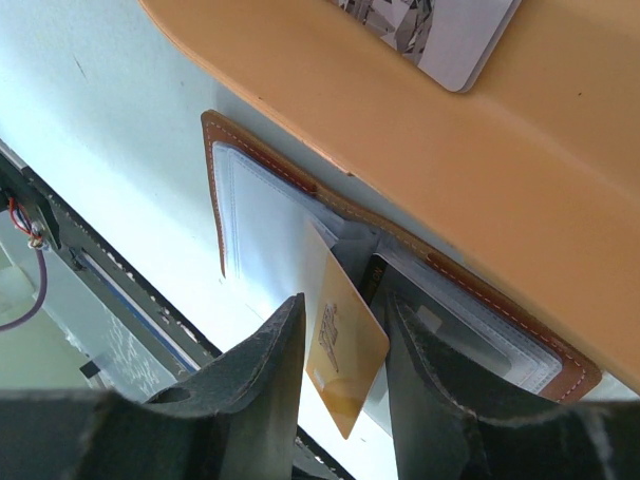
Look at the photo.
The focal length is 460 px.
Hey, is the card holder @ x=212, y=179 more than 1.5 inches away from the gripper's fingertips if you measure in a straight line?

Yes.

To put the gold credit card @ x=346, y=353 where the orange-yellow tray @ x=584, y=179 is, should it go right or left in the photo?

Right.

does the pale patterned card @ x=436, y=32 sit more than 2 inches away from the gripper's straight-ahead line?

Yes.

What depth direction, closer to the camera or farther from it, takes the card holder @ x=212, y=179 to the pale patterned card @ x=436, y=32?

Closer.

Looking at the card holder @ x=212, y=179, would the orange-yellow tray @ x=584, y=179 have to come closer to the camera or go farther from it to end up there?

Farther.

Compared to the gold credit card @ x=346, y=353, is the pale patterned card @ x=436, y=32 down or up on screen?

Up.

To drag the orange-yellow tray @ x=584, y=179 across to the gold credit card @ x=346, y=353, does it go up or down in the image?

Down.

